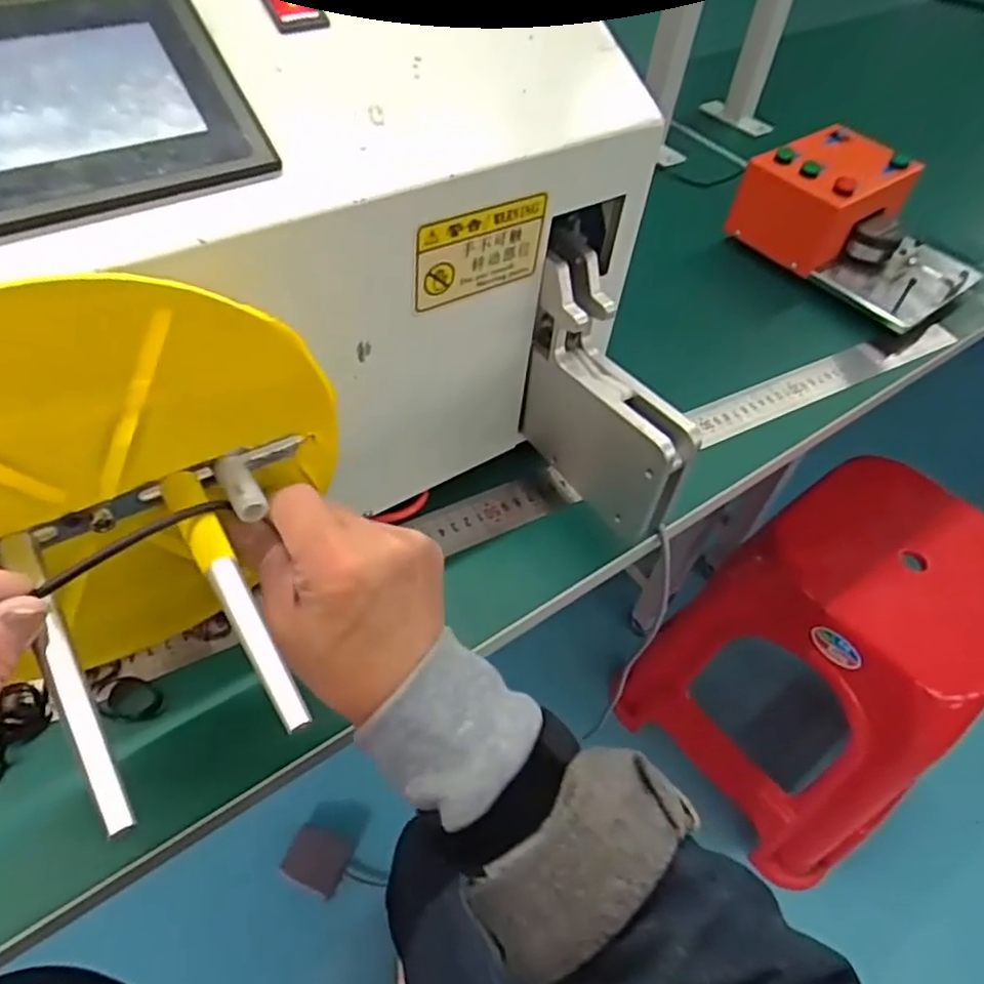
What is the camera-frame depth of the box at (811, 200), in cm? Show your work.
Edge pixels: (862, 134), (785, 270)
Real span across the view ≈ 15.8 cm
Apparent span = √((862 - 785)² + (270 - 134)²) = 156 px
Focal length ≈ 700 px
Distance = focal length × real span / apparent span = 700 × 15.8 / 156 = 70.9 cm
